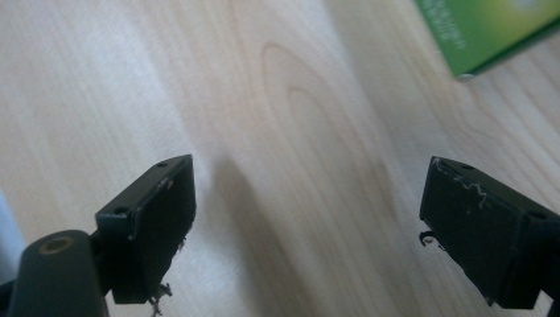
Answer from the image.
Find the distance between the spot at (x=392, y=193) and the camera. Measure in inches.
I'd say 4.5 in.

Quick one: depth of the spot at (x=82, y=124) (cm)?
Estimated at 11.9 cm.

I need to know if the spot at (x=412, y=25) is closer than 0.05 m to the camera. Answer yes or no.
No

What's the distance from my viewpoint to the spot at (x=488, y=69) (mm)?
Somewhere near 117 mm.

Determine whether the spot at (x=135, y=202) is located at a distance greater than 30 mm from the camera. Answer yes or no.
Yes

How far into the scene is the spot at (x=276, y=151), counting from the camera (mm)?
Maybe 116 mm.

